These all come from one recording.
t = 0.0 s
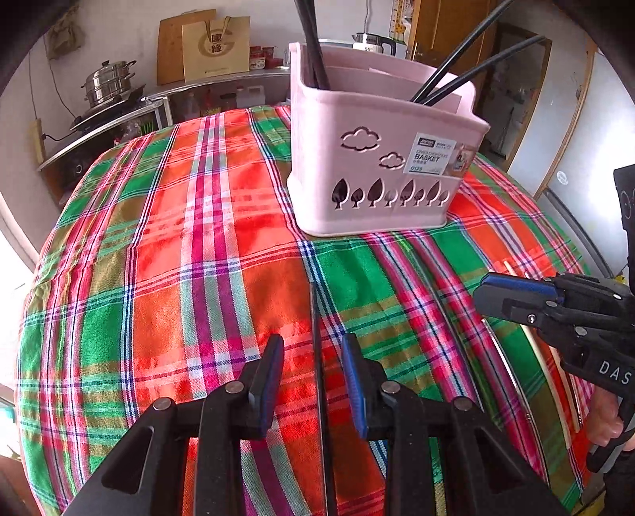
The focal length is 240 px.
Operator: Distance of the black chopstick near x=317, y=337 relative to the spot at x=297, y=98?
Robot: 15.9 centimeters
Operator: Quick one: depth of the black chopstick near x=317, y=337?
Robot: 13.8 centimeters
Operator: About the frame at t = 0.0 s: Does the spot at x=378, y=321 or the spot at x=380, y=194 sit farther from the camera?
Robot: the spot at x=380, y=194
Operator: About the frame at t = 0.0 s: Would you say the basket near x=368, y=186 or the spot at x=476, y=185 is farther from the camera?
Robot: the spot at x=476, y=185
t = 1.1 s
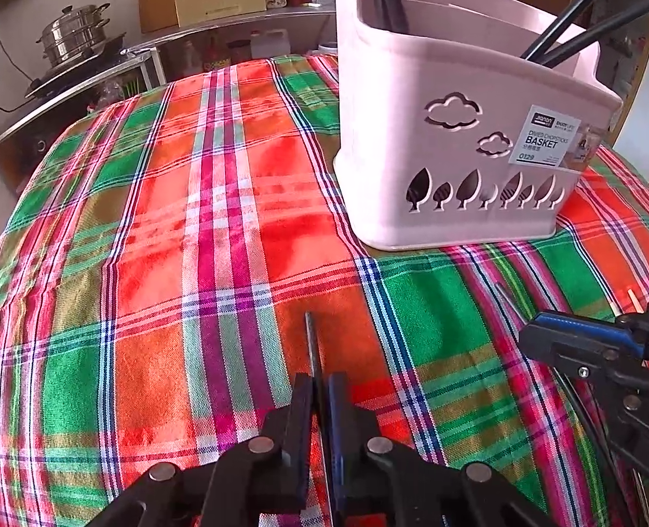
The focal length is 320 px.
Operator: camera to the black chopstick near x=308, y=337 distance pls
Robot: 13.2 centimeters
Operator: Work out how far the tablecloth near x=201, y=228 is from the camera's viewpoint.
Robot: 17.4 centimeters
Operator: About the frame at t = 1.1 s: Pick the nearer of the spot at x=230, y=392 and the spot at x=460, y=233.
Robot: the spot at x=230, y=392
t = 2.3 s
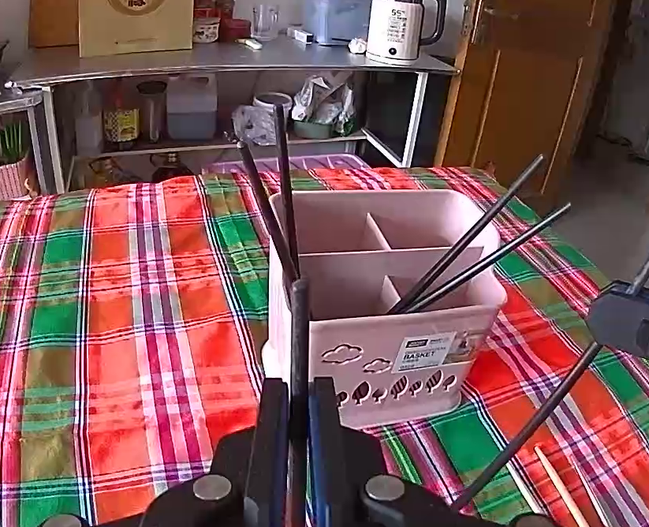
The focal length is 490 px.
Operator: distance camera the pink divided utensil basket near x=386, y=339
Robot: 29.1 centimeters
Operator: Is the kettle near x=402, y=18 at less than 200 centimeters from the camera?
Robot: yes
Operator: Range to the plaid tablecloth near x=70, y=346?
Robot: 35.8 centimeters
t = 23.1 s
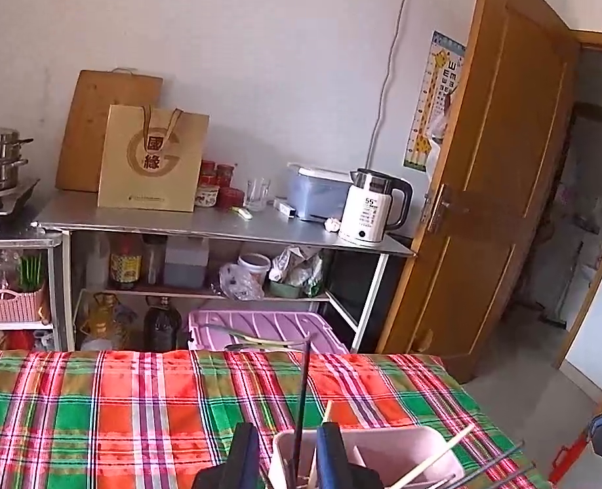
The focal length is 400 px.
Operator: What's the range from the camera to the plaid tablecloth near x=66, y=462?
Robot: 31.9 centimeters
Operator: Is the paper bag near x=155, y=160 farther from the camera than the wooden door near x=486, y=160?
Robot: no
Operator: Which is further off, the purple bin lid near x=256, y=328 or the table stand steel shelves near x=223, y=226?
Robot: the purple bin lid
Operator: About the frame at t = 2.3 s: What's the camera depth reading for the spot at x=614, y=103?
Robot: 304.1 centimeters
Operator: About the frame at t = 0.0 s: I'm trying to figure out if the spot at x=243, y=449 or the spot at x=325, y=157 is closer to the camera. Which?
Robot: the spot at x=243, y=449
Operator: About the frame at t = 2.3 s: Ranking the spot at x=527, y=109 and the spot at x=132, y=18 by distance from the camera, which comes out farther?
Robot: the spot at x=527, y=109
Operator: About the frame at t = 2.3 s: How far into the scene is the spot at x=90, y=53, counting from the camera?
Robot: 108.1 centimeters
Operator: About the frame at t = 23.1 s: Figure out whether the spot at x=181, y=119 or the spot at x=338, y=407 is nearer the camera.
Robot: the spot at x=338, y=407
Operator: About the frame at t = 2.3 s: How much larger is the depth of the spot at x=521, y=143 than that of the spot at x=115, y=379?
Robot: 132.1 centimeters
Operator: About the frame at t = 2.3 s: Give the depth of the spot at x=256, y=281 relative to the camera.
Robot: 45.4 centimeters
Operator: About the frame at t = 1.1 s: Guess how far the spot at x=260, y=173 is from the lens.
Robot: 20.5 centimeters
